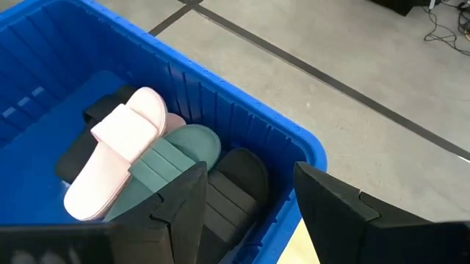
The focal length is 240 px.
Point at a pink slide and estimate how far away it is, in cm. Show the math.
Pixel: (126, 132)
Edges: (66, 207), (161, 99)
Apparent size = √((161 - 66)² + (207 - 99)²) = 144 px
Actual size ≈ 23.3 cm
Distance from the camera = focal length · actual size / apparent size = 240 · 23.3 / 144 = 38.8 cm
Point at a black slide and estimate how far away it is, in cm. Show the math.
Pixel: (237, 191)
Edges: (229, 250), (243, 148)
Apparent size = √((243 - 229)² + (250 - 148)²) = 103 px
Actual size ≈ 15.2 cm
Distance from the camera = focal length · actual size / apparent size = 240 · 15.2 / 103 = 35.4 cm
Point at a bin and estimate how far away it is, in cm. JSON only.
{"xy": [76, 52], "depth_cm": 51.5}
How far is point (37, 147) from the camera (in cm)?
49.8
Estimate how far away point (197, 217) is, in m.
0.084
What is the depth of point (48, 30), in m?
0.447
